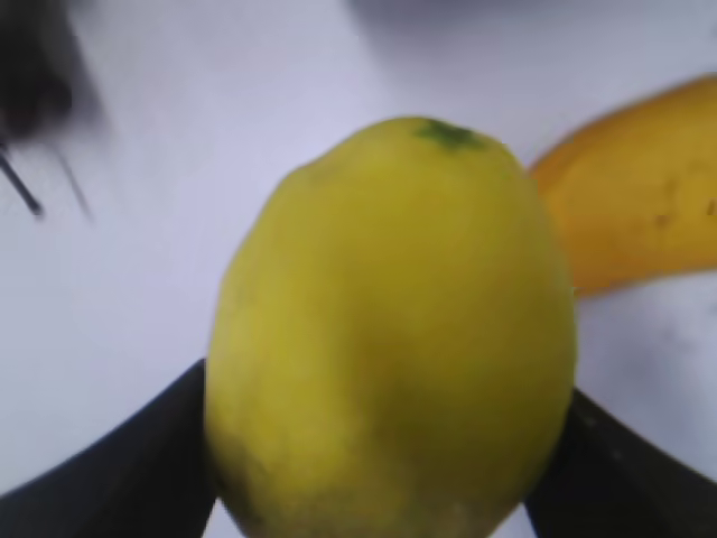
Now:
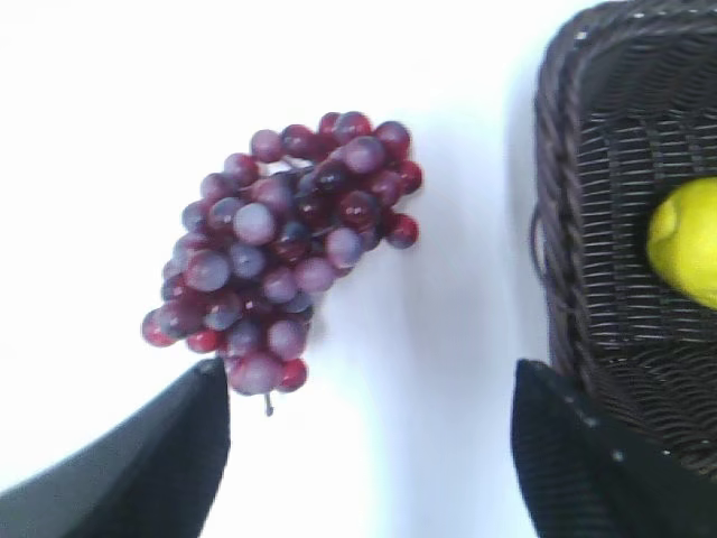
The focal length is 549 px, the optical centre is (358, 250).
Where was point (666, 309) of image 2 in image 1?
out of view
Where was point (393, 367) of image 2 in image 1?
[172, 166]
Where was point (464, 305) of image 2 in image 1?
[225, 57]
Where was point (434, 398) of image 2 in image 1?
[236, 186]
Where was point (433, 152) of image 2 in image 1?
out of view
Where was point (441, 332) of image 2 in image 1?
[212, 101]
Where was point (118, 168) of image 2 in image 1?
out of view
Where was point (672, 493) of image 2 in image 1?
on the gripper
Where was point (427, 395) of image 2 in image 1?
[226, 185]
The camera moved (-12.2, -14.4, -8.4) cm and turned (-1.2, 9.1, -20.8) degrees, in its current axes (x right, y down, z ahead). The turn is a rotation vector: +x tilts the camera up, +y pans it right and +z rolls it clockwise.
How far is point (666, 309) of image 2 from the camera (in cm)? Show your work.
In image 1: out of view, so can't triangulate
Depth by eye ≈ 30.5 cm
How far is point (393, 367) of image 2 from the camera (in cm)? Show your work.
In image 1: (172, 166)
Lens distortion: small
Corrected for the turn = (172, 166) rotated by (1.2, -9.1, 20.8) degrees = (118, 67)
Parallax in y = 67 − 367 = -300 px
Pixels from centre = 67 − 250 = -183 px
Depth = (focal length × move down − pixels from centre × move ahead) ÷ parallax = (549 × (-14.4) − (-183) × (-8.4)) ÷ (-300) = (-7905.6 − 1537.2) ÷ (-300) = -9442.8 ÷ (-300) = 31.5 cm
